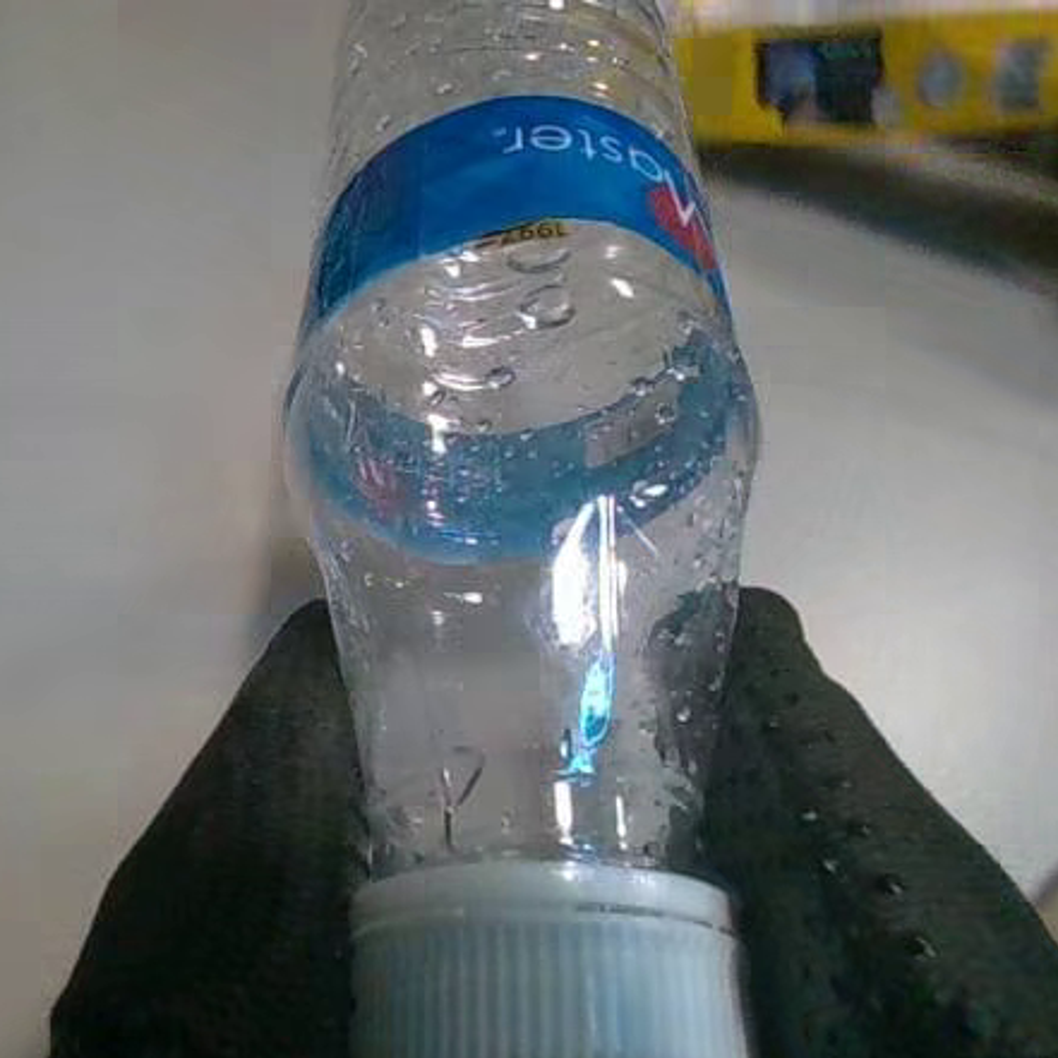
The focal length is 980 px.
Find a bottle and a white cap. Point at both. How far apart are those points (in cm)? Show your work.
Bottle: at (524, 401), depth ≈ 8.5 cm
White cap: at (529, 994), depth ≈ 6.0 cm
Offset in the image plane ≈ 4.1 cm
Depth offset = 8.5 − 6.0 = 2.5 cm
Straight-line distance = √(offset in the image plane² + depth offset²) = √(4.1² + 2.5²) = 4.8 cm
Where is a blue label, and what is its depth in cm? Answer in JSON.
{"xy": [497, 166], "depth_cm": 9.2}
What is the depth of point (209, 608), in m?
0.164
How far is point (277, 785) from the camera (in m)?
0.069
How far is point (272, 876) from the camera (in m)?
0.063
